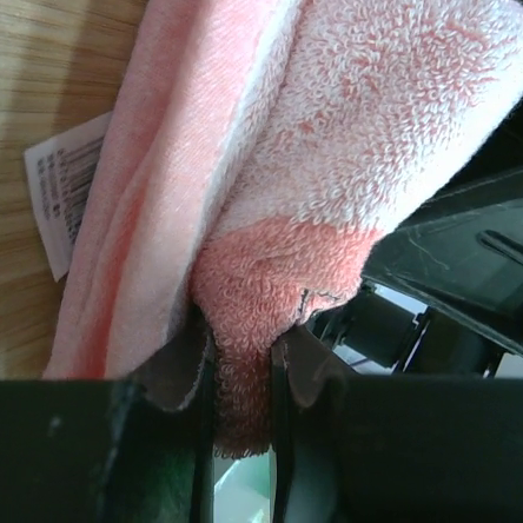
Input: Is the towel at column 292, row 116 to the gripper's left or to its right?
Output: My answer: right.
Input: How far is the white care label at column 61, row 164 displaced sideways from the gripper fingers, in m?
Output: Should be 0.03 m left.
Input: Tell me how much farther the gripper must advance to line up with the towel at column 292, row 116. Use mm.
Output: Roughly 9 mm.
